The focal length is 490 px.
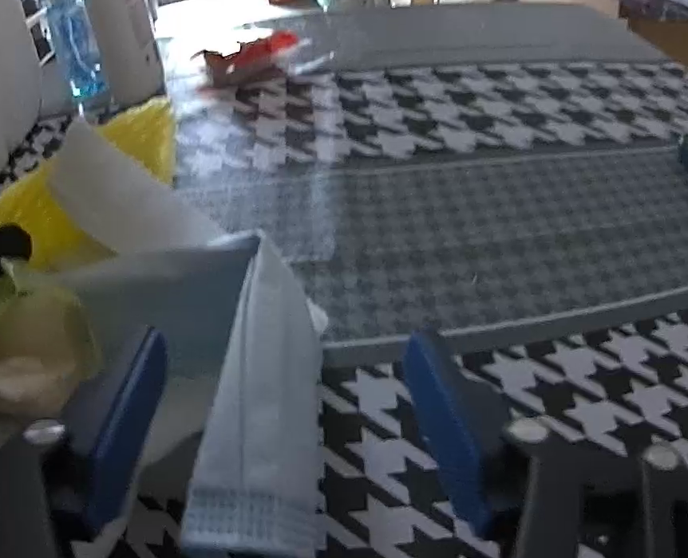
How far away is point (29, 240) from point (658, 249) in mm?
262

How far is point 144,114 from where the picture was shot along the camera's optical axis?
18.3cm

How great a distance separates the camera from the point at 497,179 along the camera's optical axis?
234 millimetres

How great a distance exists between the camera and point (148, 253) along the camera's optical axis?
0.144 m

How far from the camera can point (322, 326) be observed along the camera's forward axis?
0.178m

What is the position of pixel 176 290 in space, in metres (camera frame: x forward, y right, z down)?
(0.143, -0.051, 0.004)

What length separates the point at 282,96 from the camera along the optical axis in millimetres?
311

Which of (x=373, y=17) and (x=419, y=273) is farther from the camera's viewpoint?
(x=373, y=17)

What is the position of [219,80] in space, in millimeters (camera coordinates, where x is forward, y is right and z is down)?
(332, -91, -147)

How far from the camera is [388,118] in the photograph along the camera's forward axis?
0.924ft

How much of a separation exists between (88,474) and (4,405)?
6.7cm

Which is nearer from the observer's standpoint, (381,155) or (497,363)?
(497,363)

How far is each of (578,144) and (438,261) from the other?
5.09 inches

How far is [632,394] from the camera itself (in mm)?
148

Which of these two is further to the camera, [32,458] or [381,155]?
[381,155]

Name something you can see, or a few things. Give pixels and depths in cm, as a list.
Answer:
- pale blue face mask (259, 399): 10.7 cm
- white tissue (124, 192): 14.9 cm
- houndstooth-covered bench (642, 424): 14.0 cm
- blue-liquid bottle (73, 41): 31.5 cm

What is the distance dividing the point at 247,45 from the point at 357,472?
30.3 cm

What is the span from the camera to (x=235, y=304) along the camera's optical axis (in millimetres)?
144
